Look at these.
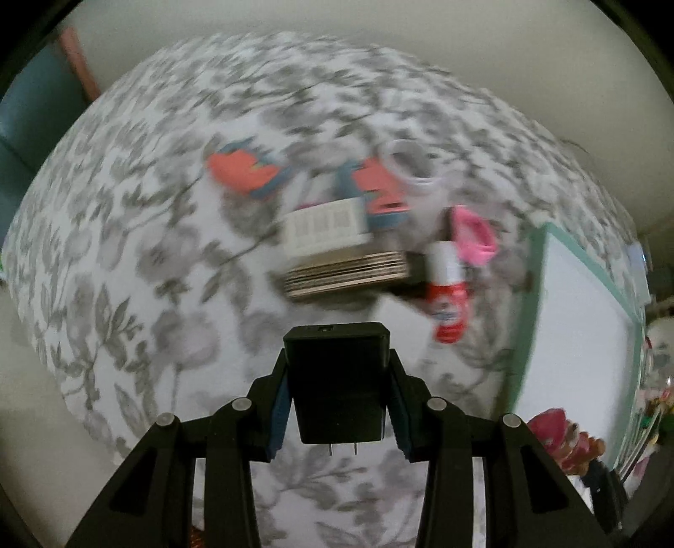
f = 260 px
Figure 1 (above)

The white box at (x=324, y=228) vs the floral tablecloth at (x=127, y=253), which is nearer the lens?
the white box
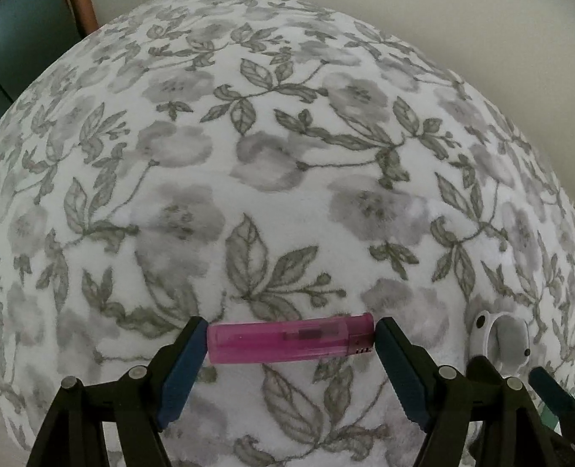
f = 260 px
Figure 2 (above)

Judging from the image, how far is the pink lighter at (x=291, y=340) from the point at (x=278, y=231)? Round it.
about 7 centimeters
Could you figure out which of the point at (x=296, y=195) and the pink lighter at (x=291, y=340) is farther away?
the point at (x=296, y=195)
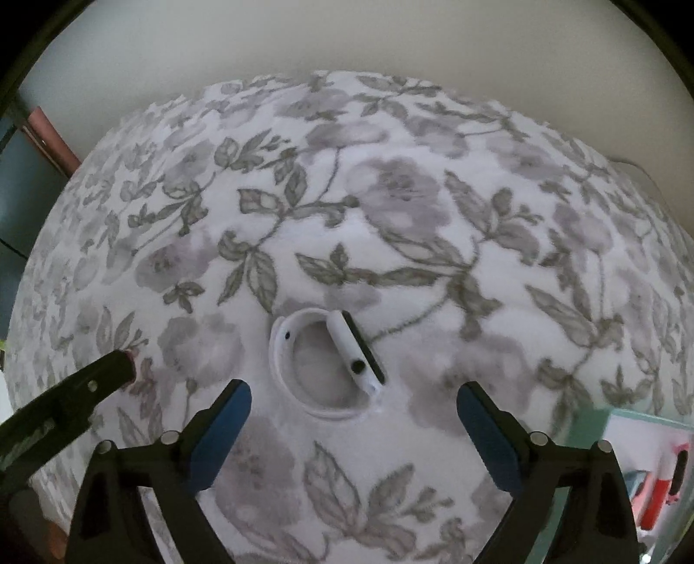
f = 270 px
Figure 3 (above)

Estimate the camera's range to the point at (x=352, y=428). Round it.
about 12 centimeters
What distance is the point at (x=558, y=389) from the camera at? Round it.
about 11 centimeters
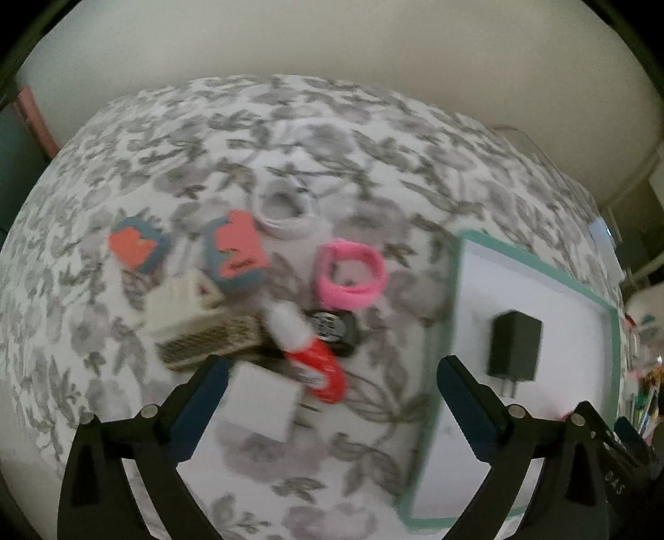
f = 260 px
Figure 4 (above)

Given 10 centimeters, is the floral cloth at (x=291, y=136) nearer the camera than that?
no
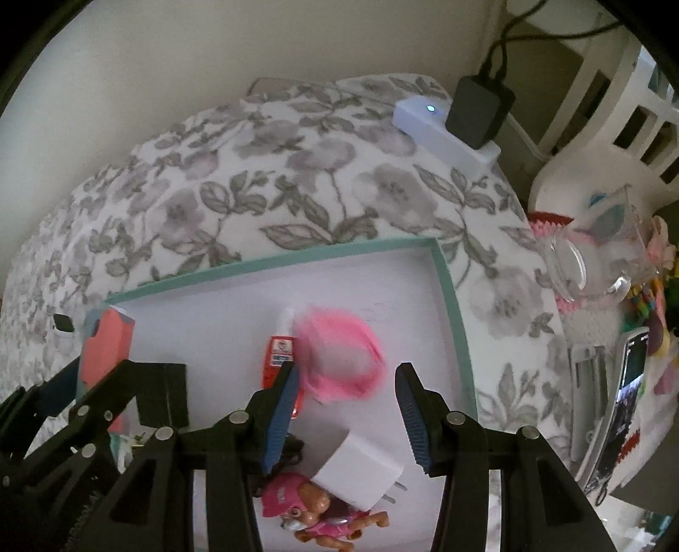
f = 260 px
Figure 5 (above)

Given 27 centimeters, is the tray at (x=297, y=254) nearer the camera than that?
yes
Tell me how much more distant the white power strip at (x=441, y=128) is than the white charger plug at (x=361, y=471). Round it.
about 7 centimeters
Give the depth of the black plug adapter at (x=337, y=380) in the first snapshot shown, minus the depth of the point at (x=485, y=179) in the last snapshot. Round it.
-12 centimeters
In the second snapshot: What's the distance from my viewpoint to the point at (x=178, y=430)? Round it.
about 11 centimeters
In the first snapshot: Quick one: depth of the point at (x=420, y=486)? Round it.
about 15 centimeters
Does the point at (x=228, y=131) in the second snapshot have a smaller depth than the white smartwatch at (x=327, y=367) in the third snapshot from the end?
no
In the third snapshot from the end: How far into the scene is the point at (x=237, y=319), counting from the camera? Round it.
about 14 centimeters
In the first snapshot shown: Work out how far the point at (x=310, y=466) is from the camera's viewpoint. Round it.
about 16 centimeters
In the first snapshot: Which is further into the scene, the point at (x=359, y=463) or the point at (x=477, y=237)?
the point at (x=477, y=237)
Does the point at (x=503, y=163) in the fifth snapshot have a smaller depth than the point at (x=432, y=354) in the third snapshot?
no
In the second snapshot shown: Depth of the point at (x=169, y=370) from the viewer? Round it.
about 7 centimeters
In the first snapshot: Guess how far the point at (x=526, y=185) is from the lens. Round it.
about 23 centimeters
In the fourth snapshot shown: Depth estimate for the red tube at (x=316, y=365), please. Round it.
about 13 centimeters
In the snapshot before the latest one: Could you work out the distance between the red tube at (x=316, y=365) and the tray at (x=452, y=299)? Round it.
about 11 centimeters
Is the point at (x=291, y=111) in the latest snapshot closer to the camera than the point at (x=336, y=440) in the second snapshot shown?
no
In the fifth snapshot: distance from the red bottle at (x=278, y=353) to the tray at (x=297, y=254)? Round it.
about 6 centimeters
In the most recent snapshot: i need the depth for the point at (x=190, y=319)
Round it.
about 18 centimeters
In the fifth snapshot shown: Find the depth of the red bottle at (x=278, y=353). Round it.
about 16 centimeters
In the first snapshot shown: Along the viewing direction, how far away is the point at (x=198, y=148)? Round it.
about 22 centimeters
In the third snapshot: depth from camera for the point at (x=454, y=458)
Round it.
about 11 centimeters
